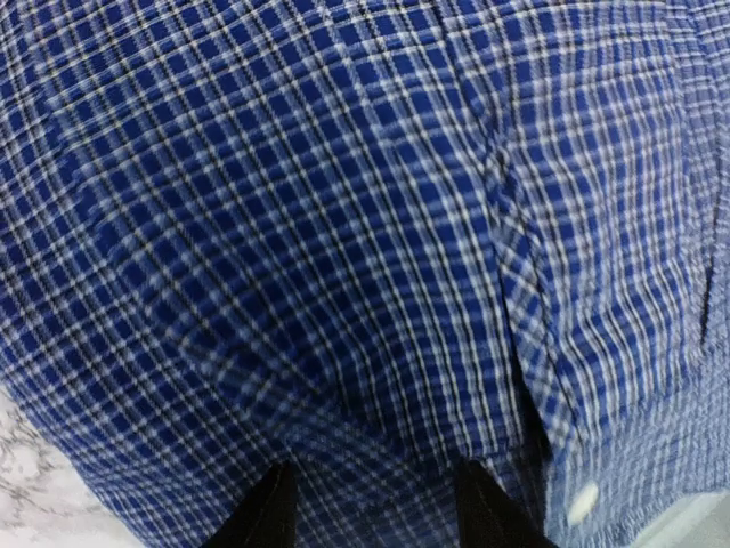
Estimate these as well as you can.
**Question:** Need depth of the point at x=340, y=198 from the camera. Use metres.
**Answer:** 0.089 m

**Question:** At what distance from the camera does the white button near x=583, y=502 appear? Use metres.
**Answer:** 0.131 m

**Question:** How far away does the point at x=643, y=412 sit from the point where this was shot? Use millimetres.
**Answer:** 120 mm

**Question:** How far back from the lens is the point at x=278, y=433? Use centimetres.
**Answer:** 10.2 cm

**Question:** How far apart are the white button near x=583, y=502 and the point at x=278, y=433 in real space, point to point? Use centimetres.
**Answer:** 13.2 cm

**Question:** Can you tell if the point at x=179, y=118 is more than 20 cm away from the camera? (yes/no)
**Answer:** no

